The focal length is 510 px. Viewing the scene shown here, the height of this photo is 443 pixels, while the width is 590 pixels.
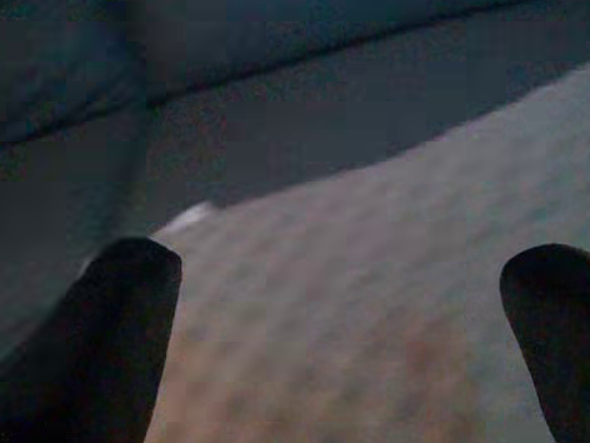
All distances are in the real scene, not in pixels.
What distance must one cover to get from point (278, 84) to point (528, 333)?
0.422 meters

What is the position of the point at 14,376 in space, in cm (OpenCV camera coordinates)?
(-3.4, 1.9, 6.2)

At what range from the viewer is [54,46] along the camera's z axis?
537 mm

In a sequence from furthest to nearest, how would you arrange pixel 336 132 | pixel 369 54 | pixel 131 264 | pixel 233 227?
1. pixel 369 54
2. pixel 336 132
3. pixel 233 227
4. pixel 131 264

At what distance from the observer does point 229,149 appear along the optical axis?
41.9 centimetres

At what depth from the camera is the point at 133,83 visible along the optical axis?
0.561 meters

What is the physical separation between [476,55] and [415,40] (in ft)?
0.247

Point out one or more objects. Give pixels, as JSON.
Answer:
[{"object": "pillow", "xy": [406, 354]}]

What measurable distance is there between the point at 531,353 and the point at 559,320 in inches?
0.61

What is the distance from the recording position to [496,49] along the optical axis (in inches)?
16.77

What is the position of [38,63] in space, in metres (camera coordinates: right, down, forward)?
(-0.265, -0.163, 0.539)

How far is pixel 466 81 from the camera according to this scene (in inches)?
15.59

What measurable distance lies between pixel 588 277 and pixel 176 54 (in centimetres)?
53.0

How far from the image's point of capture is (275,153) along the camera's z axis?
392 mm

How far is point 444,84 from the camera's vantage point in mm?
402

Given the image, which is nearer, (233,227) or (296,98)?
(233,227)

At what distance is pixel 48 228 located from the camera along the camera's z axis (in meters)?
0.403

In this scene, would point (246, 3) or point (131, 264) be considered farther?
point (246, 3)
